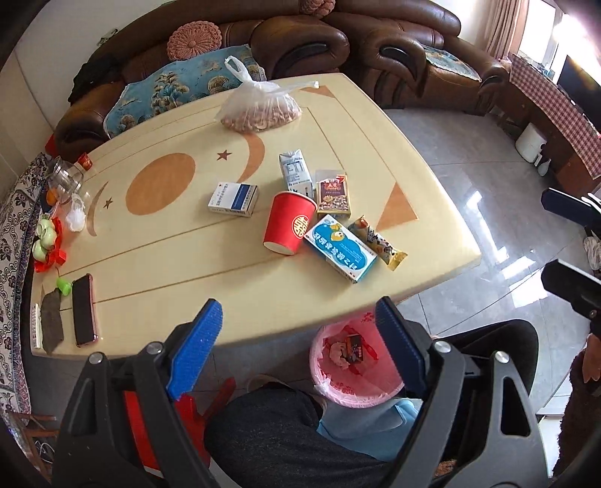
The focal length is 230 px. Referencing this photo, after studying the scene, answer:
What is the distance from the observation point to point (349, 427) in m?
0.583

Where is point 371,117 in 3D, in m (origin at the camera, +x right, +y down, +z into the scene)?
(0.194, -0.341, 0.551)

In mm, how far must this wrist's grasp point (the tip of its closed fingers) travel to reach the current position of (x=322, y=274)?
236

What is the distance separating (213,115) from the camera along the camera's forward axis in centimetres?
58.6

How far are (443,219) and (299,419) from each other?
19.45 inches

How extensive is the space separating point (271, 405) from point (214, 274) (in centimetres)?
25.6

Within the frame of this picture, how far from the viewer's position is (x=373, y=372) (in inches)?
23.80

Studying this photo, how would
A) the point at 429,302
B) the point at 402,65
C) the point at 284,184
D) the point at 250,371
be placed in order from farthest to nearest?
the point at 402,65, the point at 429,302, the point at 250,371, the point at 284,184

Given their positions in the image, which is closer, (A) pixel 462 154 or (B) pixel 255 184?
(B) pixel 255 184

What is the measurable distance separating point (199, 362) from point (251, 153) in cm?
48.6

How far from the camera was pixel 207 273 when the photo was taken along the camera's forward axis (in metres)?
0.369

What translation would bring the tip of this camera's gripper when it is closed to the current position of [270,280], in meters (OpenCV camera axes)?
(-0.047, 0.027, 0.231)

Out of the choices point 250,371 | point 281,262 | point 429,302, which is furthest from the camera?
point 429,302

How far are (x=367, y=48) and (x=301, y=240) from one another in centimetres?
122.4

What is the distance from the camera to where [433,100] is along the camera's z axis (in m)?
1.209

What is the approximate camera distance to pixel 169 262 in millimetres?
380

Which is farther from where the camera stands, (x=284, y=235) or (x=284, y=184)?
(x=284, y=184)

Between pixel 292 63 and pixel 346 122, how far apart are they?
722 millimetres

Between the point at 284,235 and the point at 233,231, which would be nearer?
the point at 284,235

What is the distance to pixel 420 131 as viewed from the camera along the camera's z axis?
4.007 ft

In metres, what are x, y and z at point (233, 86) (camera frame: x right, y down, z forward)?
(-0.329, -0.757, 0.914)

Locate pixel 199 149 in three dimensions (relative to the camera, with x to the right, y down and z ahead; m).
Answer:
(-0.256, -0.232, 0.514)

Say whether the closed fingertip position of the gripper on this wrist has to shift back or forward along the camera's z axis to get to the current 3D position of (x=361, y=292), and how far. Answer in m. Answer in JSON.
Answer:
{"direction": "forward", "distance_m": 0.217}

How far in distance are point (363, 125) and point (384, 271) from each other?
39.2 cm

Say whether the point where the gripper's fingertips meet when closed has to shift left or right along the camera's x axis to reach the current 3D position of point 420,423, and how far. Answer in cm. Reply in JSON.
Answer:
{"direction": "right", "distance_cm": 3.2}

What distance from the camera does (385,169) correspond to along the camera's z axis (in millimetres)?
460

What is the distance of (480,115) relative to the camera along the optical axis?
54.71 inches
